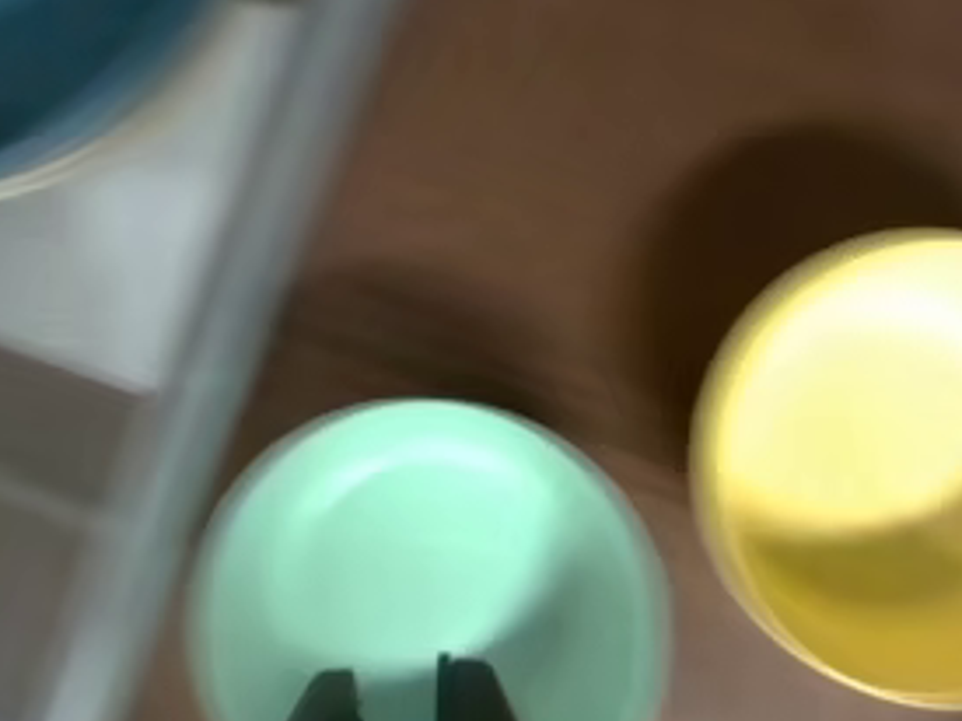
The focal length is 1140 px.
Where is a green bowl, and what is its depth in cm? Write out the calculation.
Location: (425, 533)
Endpoints: (196, 686), (655, 563)
Apparent size = √((655 − 196)² + (686 − 563)²) = 475 px
True size ≈ 12.8 cm
Depth = focal length × true size ÷ apparent size = 1140 × 12.8 ÷ 475 = 30.7 cm
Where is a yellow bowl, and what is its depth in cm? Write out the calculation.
Location: (946, 439)
Endpoints: (944, 232), (944, 708)
Apparent size = 708 − 232 = 476 px
True size ≈ 12.5 cm
Depth = focal length × true size ÷ apparent size = 1140 × 12.5 ÷ 476 = 29.9 cm
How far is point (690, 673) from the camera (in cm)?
33.5
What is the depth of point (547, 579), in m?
0.34
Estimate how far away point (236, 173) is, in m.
0.35
